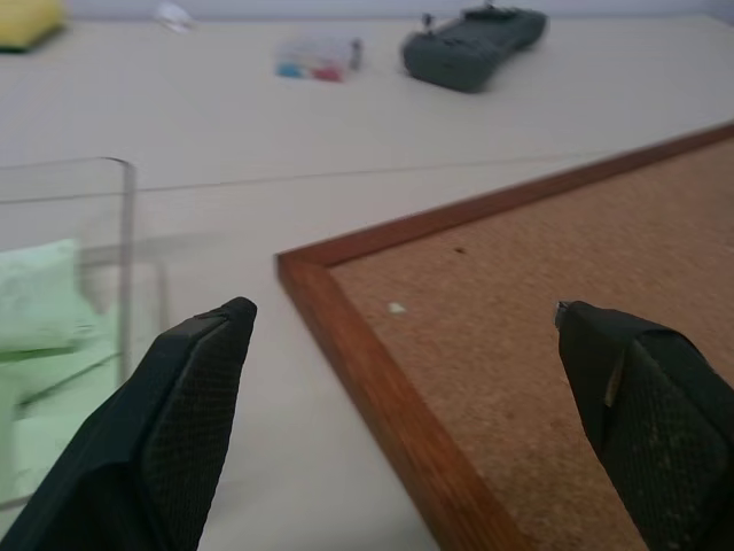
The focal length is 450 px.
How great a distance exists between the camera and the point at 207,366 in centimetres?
7.5

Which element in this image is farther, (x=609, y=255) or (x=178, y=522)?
(x=609, y=255)

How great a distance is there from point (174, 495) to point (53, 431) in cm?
13.6

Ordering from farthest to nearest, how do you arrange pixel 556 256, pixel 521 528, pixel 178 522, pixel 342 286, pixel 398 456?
1. pixel 556 256
2. pixel 342 286
3. pixel 398 456
4. pixel 521 528
5. pixel 178 522

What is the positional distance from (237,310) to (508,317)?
14.9 cm

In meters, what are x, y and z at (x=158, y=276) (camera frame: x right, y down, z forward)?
(-0.105, -0.001, 0.226)

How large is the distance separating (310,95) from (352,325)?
27.6 cm

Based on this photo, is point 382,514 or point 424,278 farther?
point 424,278

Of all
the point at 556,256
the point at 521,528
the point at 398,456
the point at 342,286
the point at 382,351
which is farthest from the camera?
the point at 556,256

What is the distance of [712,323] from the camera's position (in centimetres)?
22.1

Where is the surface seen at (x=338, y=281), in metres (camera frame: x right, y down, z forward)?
(-0.014, 0.002, 0.219)

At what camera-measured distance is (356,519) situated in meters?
0.153

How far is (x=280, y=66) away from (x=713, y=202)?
371 mm

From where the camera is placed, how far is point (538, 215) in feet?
0.905

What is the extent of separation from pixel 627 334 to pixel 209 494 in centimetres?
7.6

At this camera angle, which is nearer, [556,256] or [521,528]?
[521,528]

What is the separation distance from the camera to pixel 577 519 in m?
0.148

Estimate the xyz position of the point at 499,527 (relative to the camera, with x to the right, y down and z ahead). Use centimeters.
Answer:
(4.2, 8.0, 14.3)

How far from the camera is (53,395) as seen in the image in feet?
0.572

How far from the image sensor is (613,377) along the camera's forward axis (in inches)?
3.02

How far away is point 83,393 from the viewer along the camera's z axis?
176 millimetres

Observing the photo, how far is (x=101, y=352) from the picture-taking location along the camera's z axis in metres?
0.188

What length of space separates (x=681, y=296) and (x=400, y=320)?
0.497 feet
